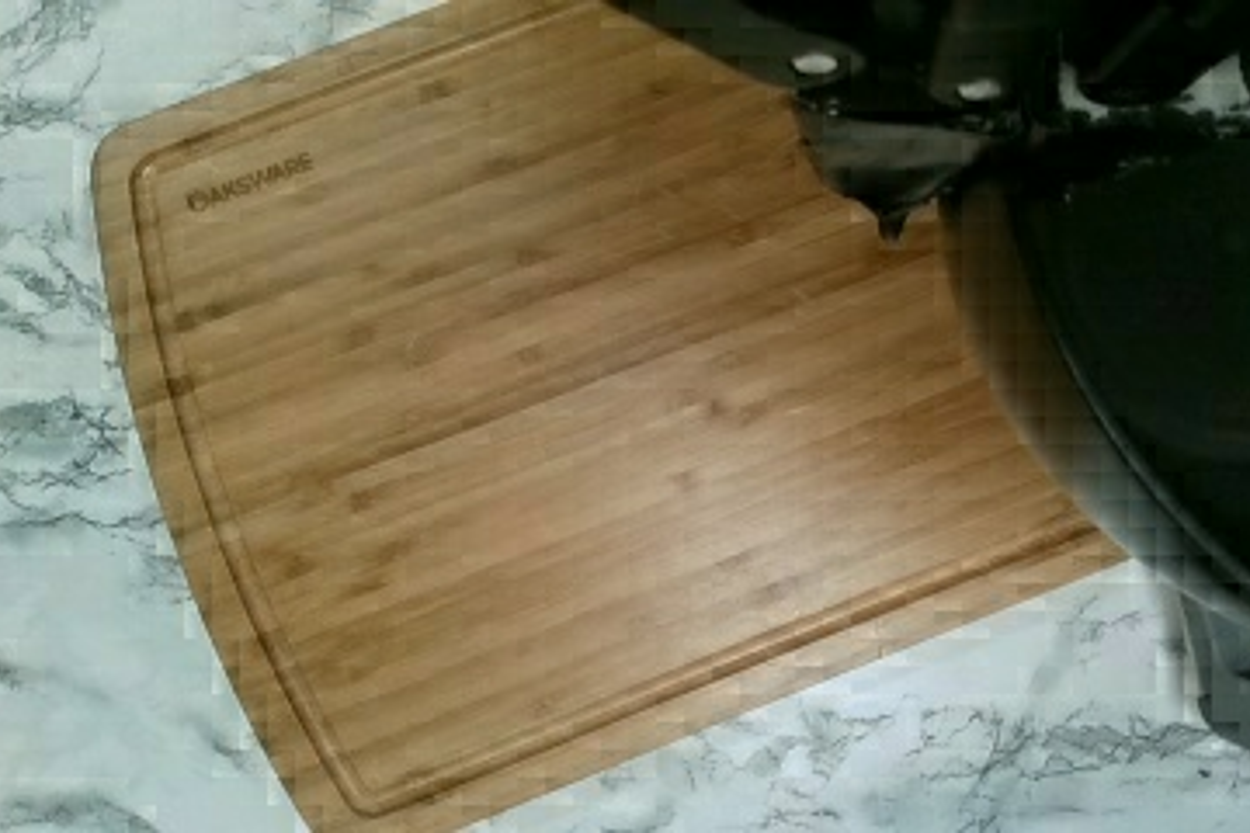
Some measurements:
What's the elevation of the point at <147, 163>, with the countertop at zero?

approx. 19 millimetres

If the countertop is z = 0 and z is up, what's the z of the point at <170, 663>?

approx. 0 millimetres

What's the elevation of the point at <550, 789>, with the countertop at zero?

approx. 16 millimetres

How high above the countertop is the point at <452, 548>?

approx. 18 millimetres

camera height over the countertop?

approx. 424 millimetres

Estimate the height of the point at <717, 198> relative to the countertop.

approx. 19 millimetres

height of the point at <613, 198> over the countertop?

approx. 18 millimetres

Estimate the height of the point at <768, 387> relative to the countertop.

approx. 19 millimetres

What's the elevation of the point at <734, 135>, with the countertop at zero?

approx. 19 millimetres

